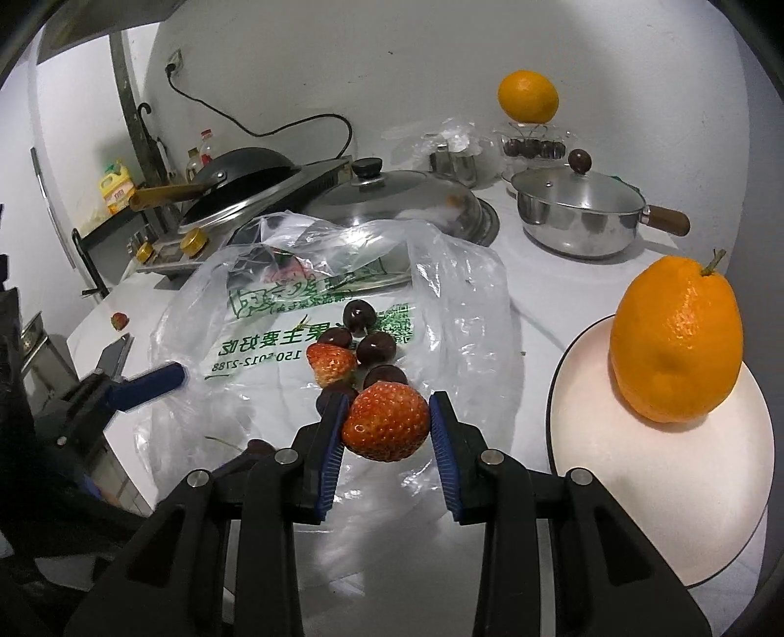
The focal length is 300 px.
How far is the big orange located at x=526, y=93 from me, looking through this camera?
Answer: Roughly 29.8 cm.
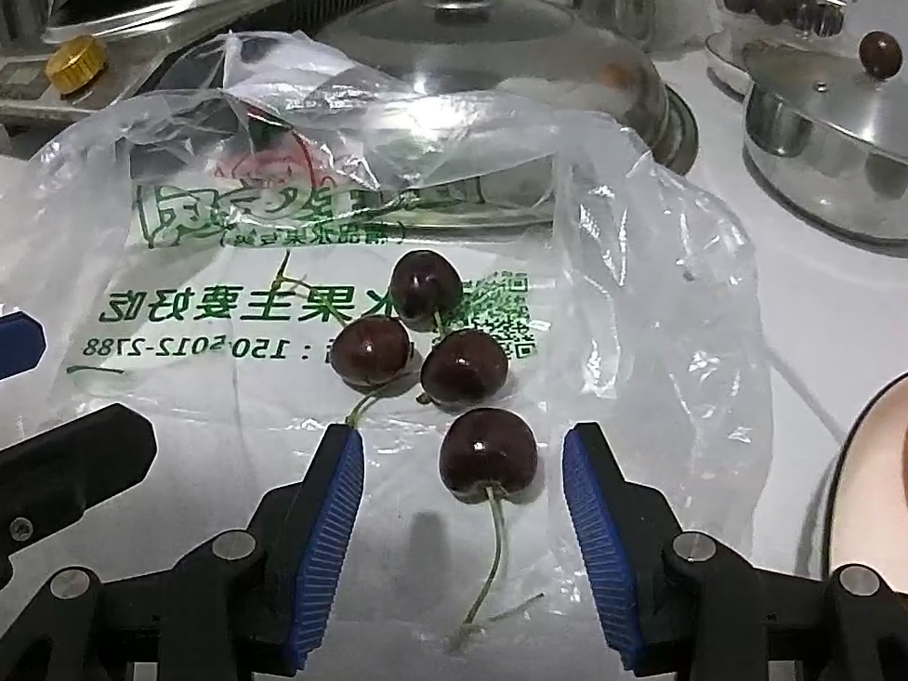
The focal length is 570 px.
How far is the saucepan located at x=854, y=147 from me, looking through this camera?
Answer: Roughly 23.4 cm.
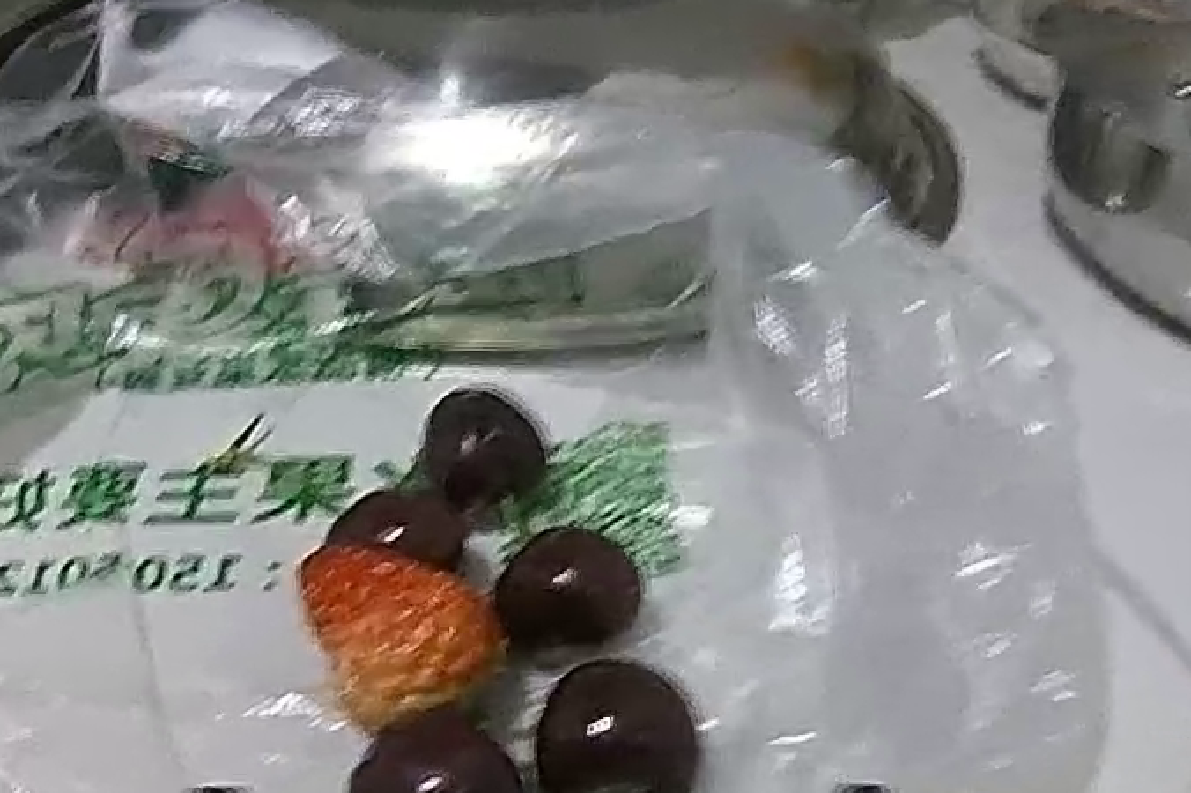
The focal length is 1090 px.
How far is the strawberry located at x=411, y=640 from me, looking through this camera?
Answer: Roughly 18.0 cm.
